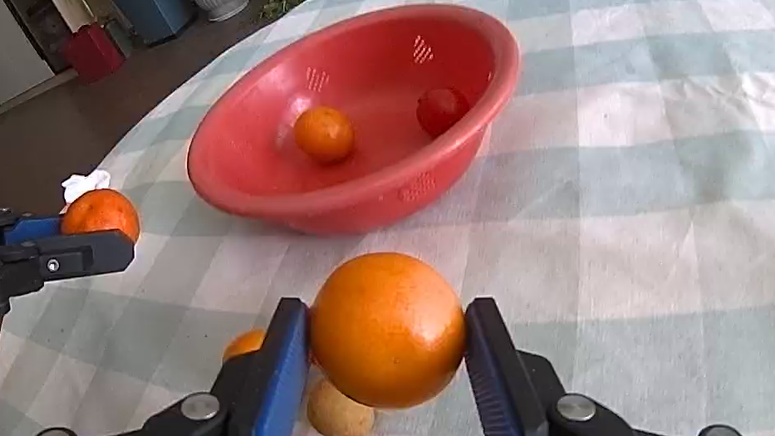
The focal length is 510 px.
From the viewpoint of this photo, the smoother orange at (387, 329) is 106 mm away.
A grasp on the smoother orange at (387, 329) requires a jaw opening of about 35 mm.
